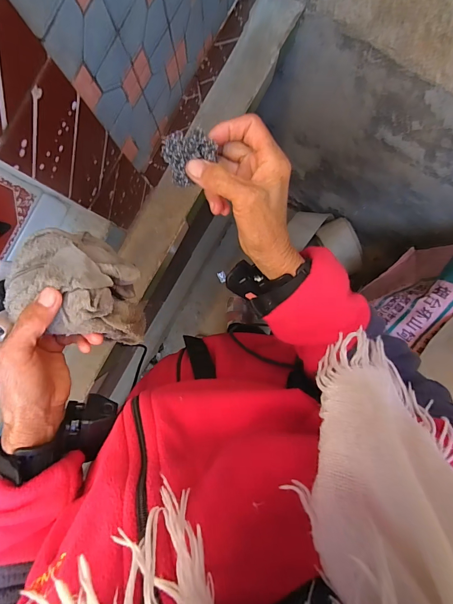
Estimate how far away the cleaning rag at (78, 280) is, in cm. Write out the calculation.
Endpoints: (4, 307), (143, 307)
Actual size ≈ 12.6 cm
Size in the image = 143 − 4 = 139 px
Focal length ≈ 330 px
Distance = focal length × actual size ÷ size in the image = 330 × 12.6 ÷ 139 = 29.9 cm
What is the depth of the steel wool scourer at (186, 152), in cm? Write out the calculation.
Endpoints: (173, 181), (214, 143)
Actual size ≈ 4.6 cm
Size in the image = √((214 − 173)² + (181 − 143)²) = 56 px
Distance = focal length × actual size ÷ size in the image = 330 × 4.6 ÷ 56 = 27.1 cm
